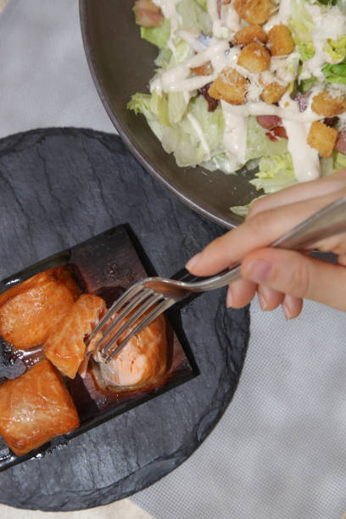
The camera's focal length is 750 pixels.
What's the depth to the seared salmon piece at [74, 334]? 38.7 cm, roughly.
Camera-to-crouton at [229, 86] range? About 37.9 cm from the camera.
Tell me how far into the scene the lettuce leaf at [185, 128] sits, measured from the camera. Looks like 40.1 cm.
